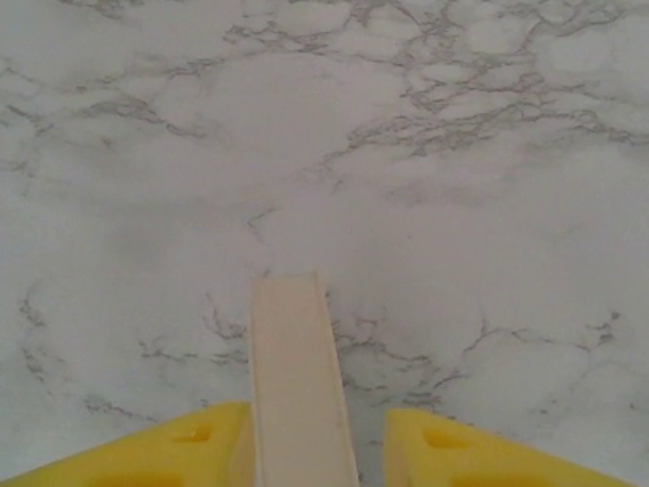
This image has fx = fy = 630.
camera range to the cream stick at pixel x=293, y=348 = 0.173 m
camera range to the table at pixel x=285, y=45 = 0.315 m
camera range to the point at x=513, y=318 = 0.262 m
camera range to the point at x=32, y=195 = 0.286 m
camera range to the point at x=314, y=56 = 0.312 m
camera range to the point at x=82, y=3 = 0.328 m
